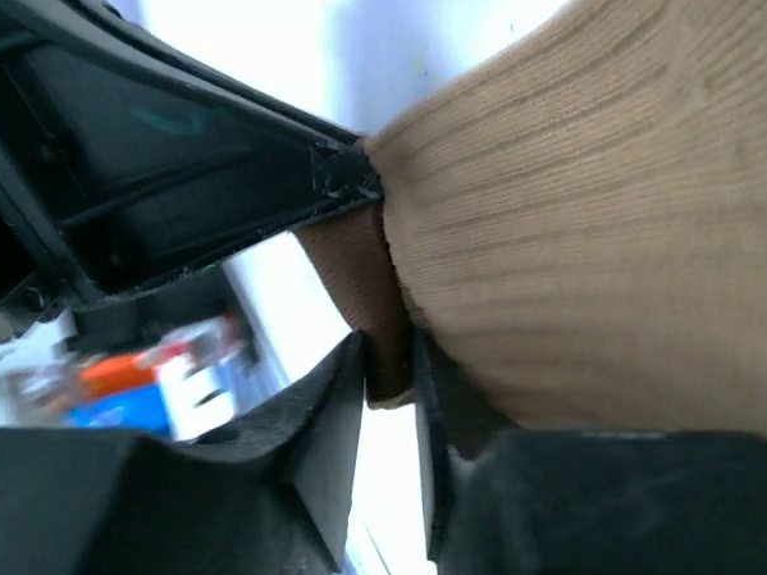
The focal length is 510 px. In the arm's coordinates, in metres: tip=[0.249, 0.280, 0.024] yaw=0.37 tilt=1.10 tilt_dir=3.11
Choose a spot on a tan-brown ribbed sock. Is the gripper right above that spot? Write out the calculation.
Tan-brown ribbed sock: pixel (594, 215)
Going straight down, the gripper lands at: (389, 345)
Offset right in the picture ≈ 0.053 m
Offset up in the picture ≈ 0.058 m
Picture right, in the arm's axes = (cos(yaw), sin(yaw)) = (cos(0.37), sin(0.37)) = (0.932, 0.362)
Picture up, in the arm's axes = (-sin(yaw), cos(yaw)) = (-0.362, 0.932)
Move = offset right × picture right + offset up × picture up = 0.053 × (0.932, 0.362) + 0.058 × (-0.362, 0.932) = (0.028, 0.073) m
Goal = tip + move = (0.249, 0.280) + (0.028, 0.073) = (0.277, 0.353) m
Length of the move = √(0.028² + 0.073²) = 0.078 m
Lined up (within 0.02 m)? 0.078 ≥ 0.02, so no
